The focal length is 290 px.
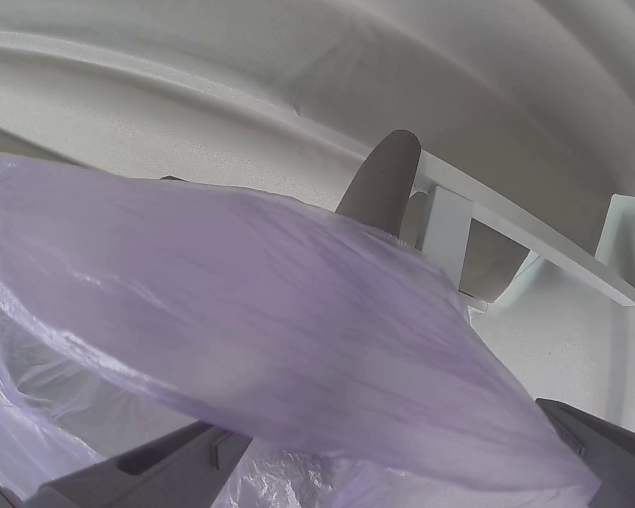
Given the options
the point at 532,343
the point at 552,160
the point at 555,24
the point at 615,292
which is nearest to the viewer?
the point at 555,24

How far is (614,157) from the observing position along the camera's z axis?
0.254 m

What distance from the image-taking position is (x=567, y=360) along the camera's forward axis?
339 millimetres

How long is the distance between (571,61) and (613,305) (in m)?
0.361

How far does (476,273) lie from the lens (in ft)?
1.691

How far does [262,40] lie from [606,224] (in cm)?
59.2

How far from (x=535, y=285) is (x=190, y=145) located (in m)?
0.694

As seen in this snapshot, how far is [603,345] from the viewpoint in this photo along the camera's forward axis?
0.921 feet

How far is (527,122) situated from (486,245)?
0.817ft

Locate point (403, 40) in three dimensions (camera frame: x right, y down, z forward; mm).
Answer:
(88, -254, 284)

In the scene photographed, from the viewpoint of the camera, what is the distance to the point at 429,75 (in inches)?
11.53

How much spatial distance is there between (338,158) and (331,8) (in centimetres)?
21.7

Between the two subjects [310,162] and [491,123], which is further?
[310,162]

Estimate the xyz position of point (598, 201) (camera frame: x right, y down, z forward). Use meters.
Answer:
(0.458, -0.095, 0.326)

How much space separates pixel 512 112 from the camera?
29.9 centimetres

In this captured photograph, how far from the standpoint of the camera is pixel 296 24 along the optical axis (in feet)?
0.919

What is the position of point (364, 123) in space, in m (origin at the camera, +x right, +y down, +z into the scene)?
(0.048, -0.146, 0.302)

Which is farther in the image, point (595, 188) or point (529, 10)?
point (595, 188)

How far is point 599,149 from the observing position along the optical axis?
0.265 m

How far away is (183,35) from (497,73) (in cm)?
36.8

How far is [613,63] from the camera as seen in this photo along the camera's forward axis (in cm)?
16.3

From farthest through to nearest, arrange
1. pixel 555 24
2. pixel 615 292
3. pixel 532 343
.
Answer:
pixel 532 343
pixel 615 292
pixel 555 24

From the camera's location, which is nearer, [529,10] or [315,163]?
[529,10]
